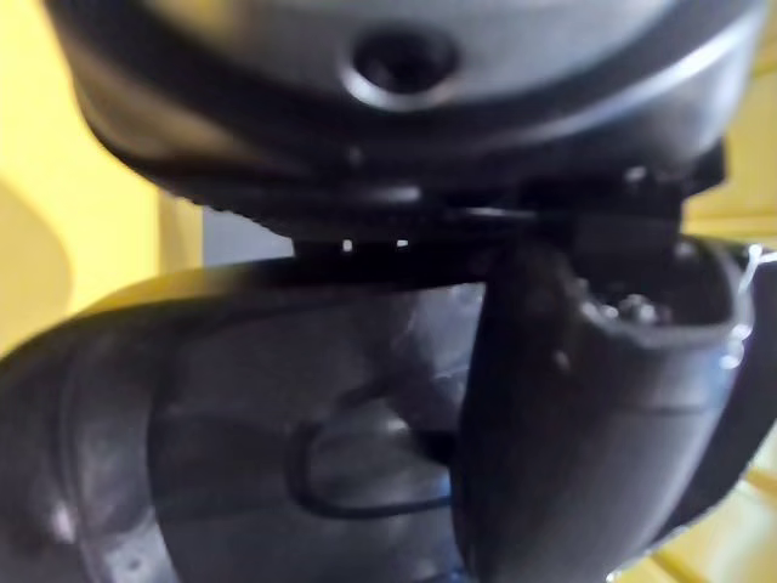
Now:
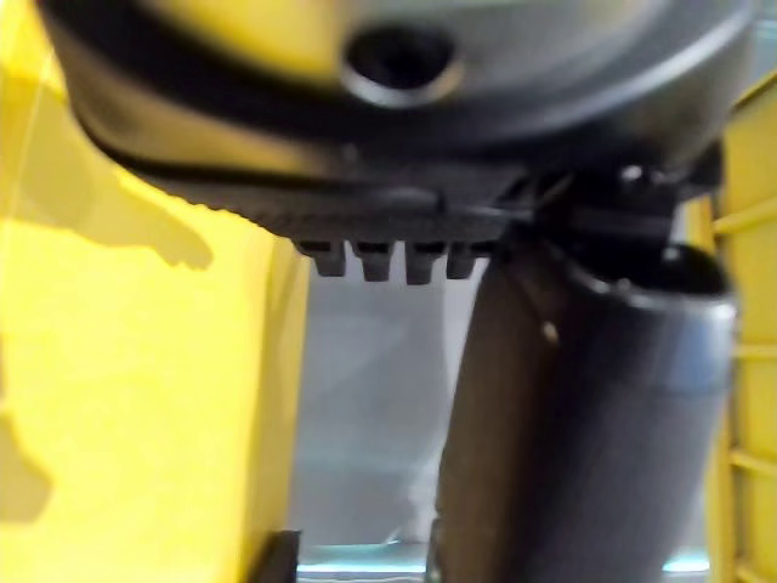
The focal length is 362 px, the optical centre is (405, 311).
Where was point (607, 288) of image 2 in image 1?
on the gripper
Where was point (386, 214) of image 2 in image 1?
on the gripper
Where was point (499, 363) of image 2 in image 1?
on the gripper
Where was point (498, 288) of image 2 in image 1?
on the gripper
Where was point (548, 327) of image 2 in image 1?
on the gripper
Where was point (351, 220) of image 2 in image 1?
on the gripper
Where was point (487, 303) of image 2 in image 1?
on the gripper
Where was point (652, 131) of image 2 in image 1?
on the gripper
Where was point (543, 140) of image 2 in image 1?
on the gripper
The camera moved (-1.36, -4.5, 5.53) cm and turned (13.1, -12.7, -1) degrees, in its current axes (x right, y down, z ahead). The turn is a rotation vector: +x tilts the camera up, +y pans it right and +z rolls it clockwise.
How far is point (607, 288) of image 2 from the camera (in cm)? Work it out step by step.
Match in image 1: it moves with the camera, so can't triangulate
Depth ≈ 4.3 cm
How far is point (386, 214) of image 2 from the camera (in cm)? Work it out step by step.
Match in image 1: it moves with the camera, so can't triangulate
Depth ≈ 5.9 cm
